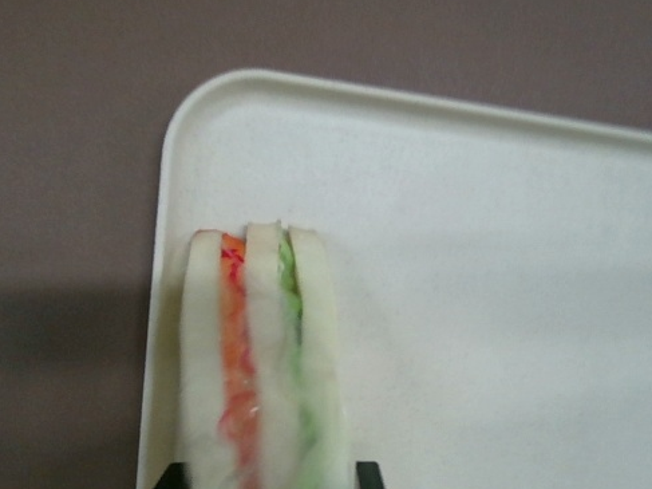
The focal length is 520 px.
<question>Point <467, 389> and the sandwich at <263, 407>: which is further from the camera?</question>
<answer>point <467, 389></answer>
<question>What distance is the tray at <541, 314> from the camera at in centimetres?</question>
<answer>22.9 cm</answer>
<question>Tell me the distance from the viewpoint to point <486, 127>. (Unit: centimetres)</question>
<answer>22.8 cm</answer>
<question>how far is it point <324, 87> to the sandwich at <263, 407>
(Unit: centimetres)</question>
<answer>13.1 cm</answer>
<question>depth from camera for point <0, 123>
(Unit: centimetres)</question>
<answer>20.1 cm</answer>
